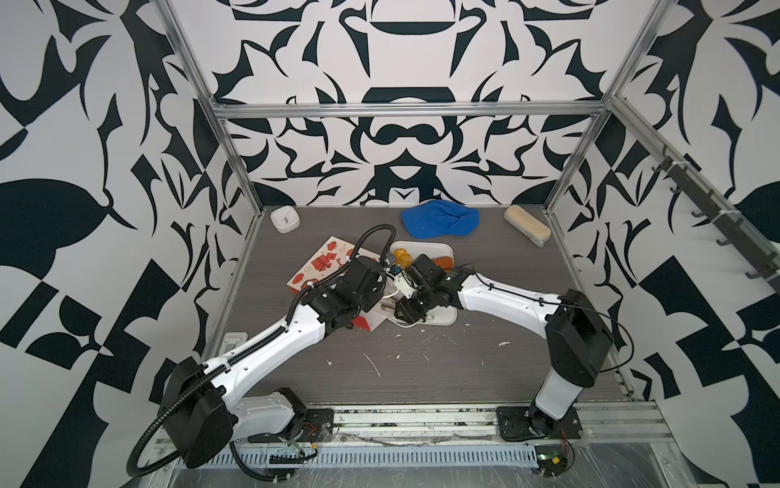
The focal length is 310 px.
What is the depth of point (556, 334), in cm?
45.6
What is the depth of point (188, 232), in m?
0.866
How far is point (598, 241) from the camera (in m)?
0.994
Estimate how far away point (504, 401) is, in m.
0.788
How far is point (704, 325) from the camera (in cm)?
65.7
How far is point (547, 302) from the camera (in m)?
0.504
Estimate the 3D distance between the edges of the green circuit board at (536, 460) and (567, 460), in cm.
6.8
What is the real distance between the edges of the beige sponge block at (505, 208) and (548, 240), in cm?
18.9
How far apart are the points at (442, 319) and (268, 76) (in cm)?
86.9
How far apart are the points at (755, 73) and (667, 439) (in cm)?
80.4
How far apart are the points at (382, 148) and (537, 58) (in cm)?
52.5
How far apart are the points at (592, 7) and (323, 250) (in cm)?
95.9
